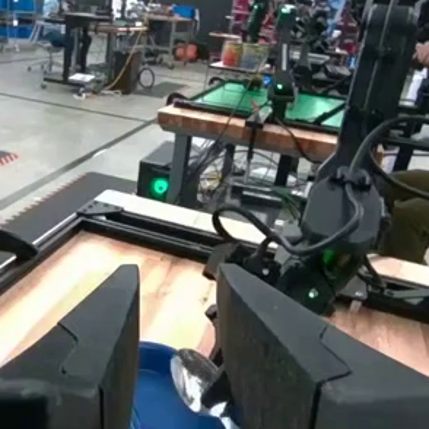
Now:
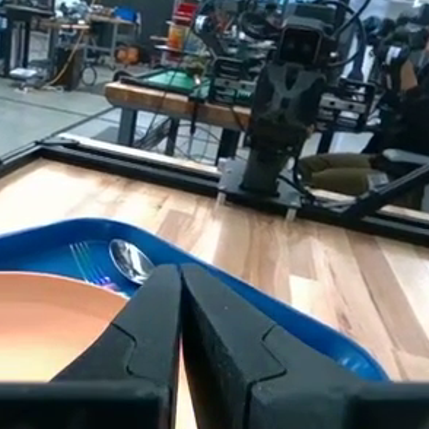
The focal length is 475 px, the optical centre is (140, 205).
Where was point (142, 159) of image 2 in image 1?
[188, 230]
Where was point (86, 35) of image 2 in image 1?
[144, 36]
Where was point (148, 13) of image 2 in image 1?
[206, 9]
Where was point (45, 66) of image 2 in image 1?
[103, 70]
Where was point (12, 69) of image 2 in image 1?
[71, 74]
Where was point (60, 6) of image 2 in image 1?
[118, 6]
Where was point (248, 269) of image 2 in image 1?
hidden
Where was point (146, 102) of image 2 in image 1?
[201, 128]
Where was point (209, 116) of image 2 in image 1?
[267, 141]
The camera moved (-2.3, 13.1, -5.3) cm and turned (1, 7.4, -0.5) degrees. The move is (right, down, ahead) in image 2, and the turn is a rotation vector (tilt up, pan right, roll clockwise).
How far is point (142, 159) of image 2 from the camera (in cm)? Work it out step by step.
Match in image 1: (188, 230)
Lens distortion: small
Without the rotation = (188, 230) rotated by (-1, -7.4, 0.5) degrees = (126, 238)
Disparity in y = 238 - 159 = 79 px
Pixels from centre = 238 - 205 = 33 px
Depth = (focal length * move down - pixels from centre * move ahead) / disparity = (475 * 13.1 - 33 * (-5.3)) / 79 = (6222.5 - (-174.9)) / 79 = 6397.4 / 79 = 81.0 cm
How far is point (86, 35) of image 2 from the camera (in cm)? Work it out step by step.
Match in image 1: (144, 36)
Lens distortion: small
Without the rotation = (144, 36) rotated by (-1, -7.4, 0.5) degrees = (84, 44)
Disparity in y = 44 - 35 = 9 px, too small to triangulate
Estimated depth: about 521.0 cm
